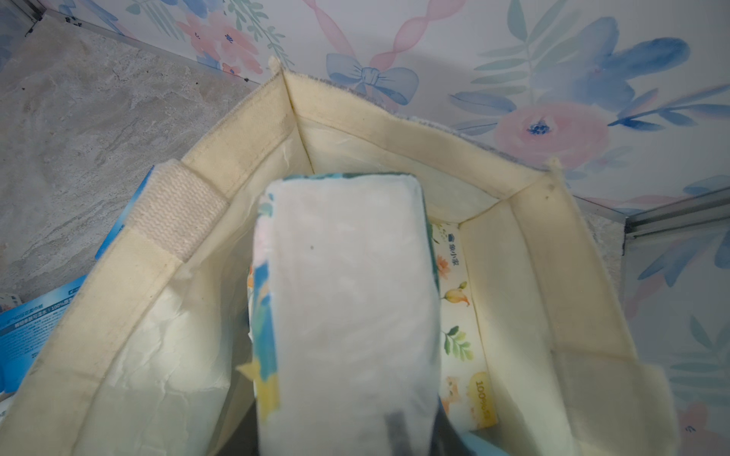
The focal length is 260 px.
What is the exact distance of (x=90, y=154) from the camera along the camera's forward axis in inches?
16.83

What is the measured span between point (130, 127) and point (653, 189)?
0.848 metres

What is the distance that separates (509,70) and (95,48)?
0.704 meters

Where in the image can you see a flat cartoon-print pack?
(347, 295)

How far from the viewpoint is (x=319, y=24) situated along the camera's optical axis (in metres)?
0.340

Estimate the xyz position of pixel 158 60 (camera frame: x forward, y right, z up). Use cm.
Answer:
(47.9, -35.6, 29.4)

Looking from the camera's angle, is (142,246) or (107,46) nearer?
(142,246)

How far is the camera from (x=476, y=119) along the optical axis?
0.385 m

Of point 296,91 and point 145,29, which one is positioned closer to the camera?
point 296,91

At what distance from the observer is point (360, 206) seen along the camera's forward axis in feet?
0.227

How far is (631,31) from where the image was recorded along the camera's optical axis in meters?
0.242

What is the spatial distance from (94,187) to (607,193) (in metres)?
0.844

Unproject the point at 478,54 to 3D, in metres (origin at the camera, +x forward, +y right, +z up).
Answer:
(0.305, 0.155, 0.194)

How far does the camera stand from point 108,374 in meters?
0.106

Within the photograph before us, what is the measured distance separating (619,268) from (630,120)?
0.749 feet

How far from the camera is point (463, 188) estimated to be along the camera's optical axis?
14.7cm

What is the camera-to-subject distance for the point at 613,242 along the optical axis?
1.374 feet

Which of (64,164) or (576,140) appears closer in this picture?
(576,140)
